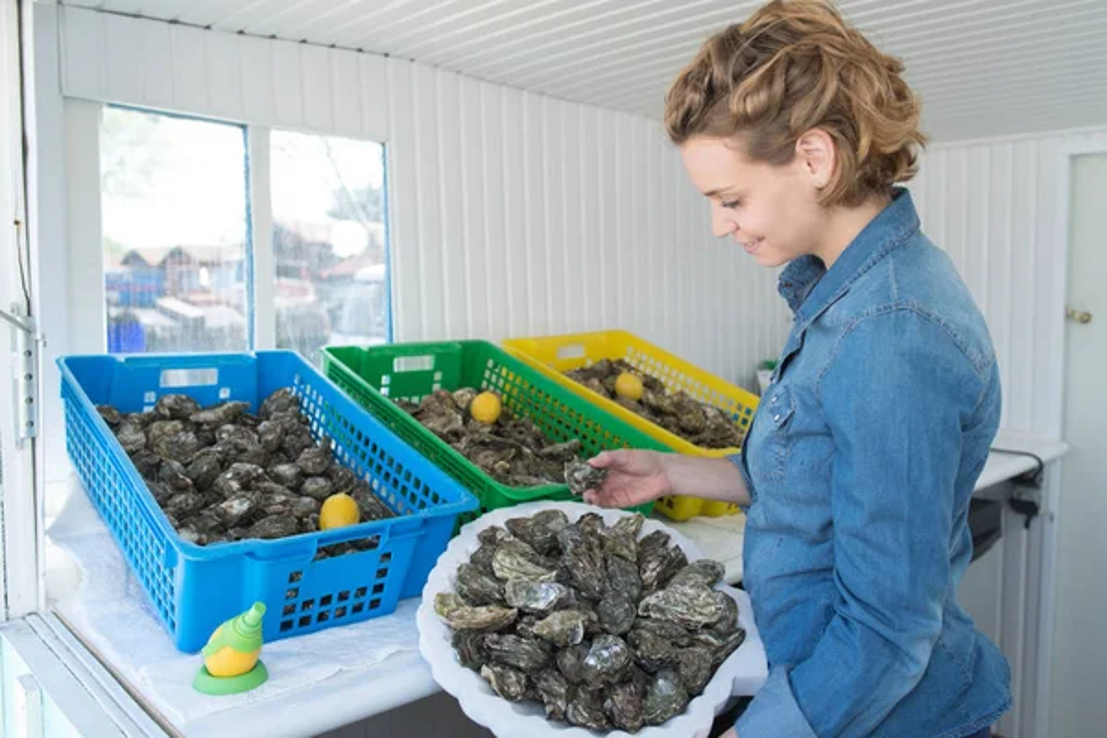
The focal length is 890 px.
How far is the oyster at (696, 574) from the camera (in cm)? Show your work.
Edge pixels: (675, 572), (724, 575)
Real size ≈ 6.4 cm
Size in pixels = √((724 - 675)² + (575 - 572)²) = 49 px
Distance from the camera = focal length · real size / size in pixels = 890 · 6.4 / 49 = 116.2 cm
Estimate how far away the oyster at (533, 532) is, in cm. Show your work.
Edge pixels: (504, 523), (569, 523)
Real size ≈ 8.9 cm
Size in pixels = 569 - 504 = 65 px
Distance from the camera = focal length · real size / size in pixels = 890 · 8.9 / 65 = 121.9 cm
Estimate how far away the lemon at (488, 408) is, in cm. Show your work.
Edge pixels: (486, 390), (486, 425)
Real size ≈ 7.0 cm
Size in pixels = 425 - 390 = 35 px
Distance from the camera = focal length · real size / size in pixels = 890 · 7.0 / 35 = 178.0 cm
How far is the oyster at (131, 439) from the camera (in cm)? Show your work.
Edge pixels: (130, 422), (130, 454)
Real size ≈ 4.8 cm
Size in pixels = 454 - 422 = 32 px
Distance from the camera = focal length · real size / size in pixels = 890 · 4.8 / 32 = 133.5 cm
